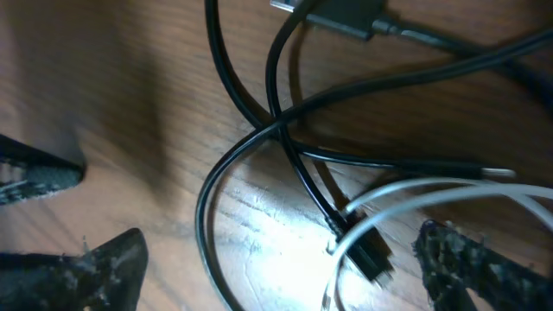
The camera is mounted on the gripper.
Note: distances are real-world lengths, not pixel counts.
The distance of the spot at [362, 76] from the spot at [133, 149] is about 12.7 cm.
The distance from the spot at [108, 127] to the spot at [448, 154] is 17.3 cm.
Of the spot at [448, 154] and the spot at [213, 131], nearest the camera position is the spot at [448, 154].
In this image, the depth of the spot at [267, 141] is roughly 12.6 cm.
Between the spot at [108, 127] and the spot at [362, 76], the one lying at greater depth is the spot at [108, 127].
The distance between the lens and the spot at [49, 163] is 16.5 cm.
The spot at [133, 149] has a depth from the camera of 15.8 cm.
